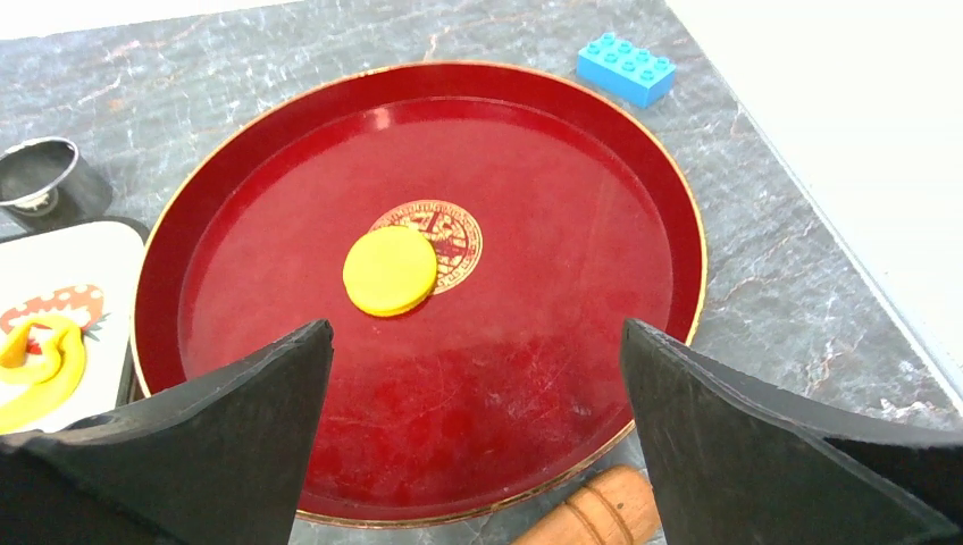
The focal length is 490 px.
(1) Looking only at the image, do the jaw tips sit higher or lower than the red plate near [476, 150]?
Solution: Lower.
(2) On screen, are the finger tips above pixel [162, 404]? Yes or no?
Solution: Yes.
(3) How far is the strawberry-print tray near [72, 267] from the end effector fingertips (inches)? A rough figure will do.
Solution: 11 in.
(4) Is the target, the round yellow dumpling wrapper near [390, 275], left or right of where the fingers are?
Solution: Left.
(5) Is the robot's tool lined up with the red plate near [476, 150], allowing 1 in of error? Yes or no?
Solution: No.
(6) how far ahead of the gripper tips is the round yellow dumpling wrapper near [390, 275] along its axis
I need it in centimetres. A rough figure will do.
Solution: 9 cm.
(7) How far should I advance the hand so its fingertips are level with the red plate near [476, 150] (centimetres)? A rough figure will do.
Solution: 19 cm.
